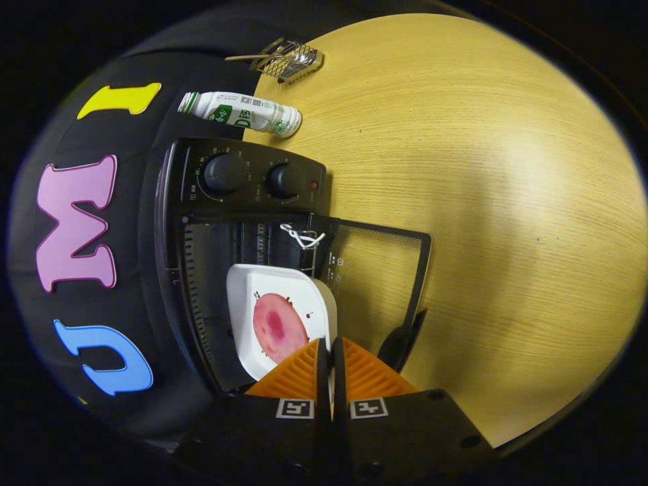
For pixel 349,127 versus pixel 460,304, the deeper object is pixel 349,127.
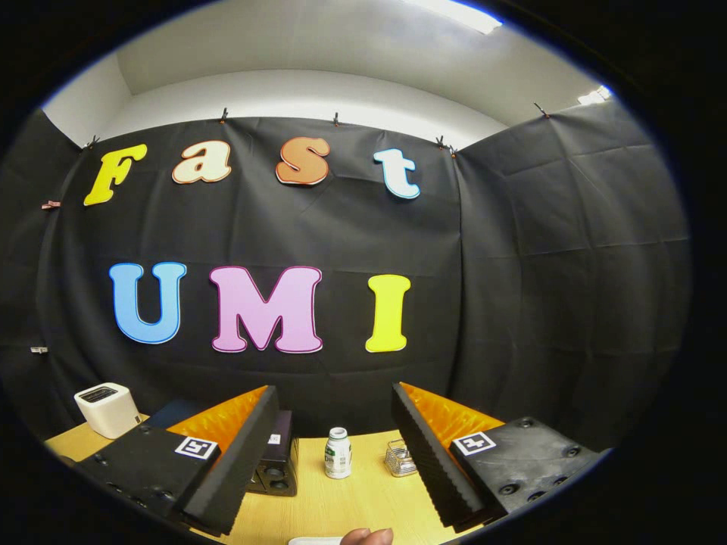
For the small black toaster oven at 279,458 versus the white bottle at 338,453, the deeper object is the white bottle.
